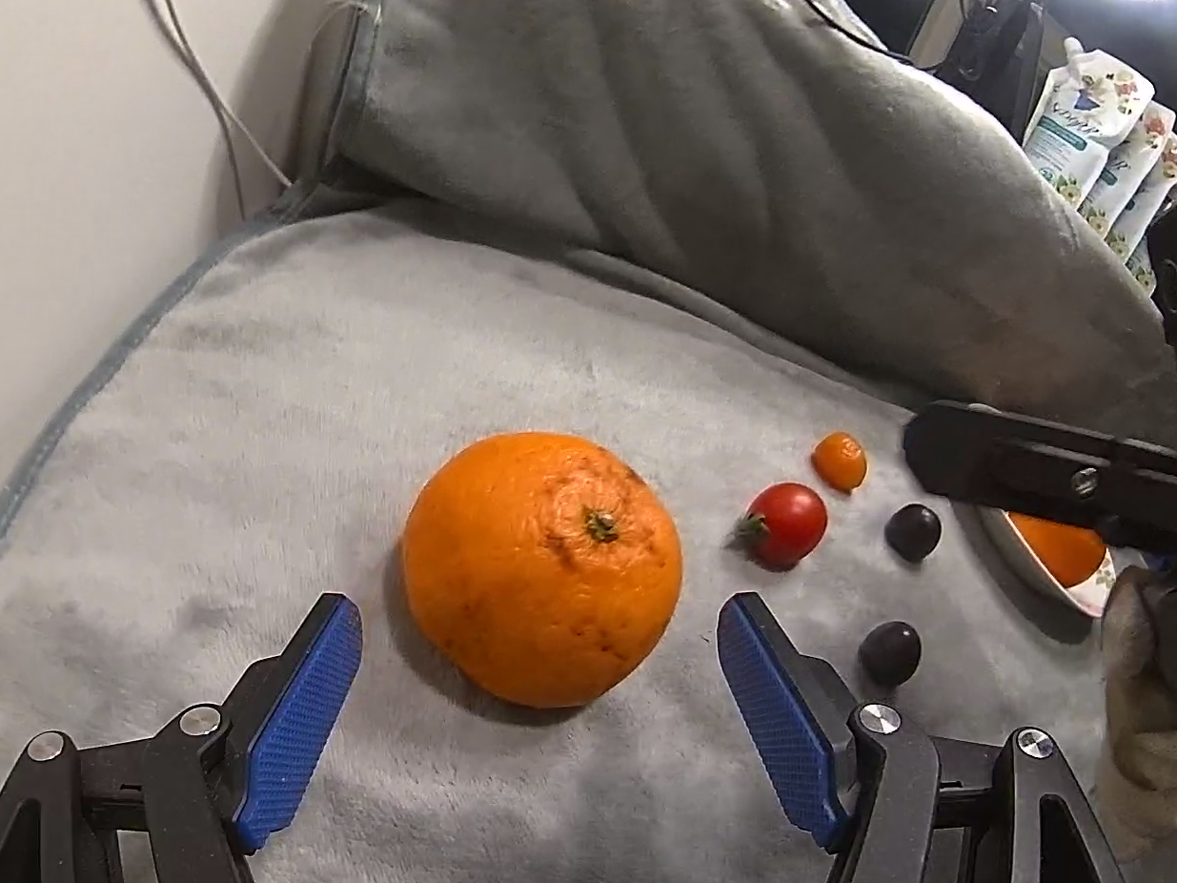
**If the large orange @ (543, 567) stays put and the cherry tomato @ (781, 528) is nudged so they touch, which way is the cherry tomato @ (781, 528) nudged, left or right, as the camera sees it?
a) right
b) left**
b) left

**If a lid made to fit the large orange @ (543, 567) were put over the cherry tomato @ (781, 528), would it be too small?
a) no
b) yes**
a) no

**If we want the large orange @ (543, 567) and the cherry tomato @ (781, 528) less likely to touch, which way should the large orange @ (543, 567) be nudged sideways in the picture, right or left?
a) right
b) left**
b) left

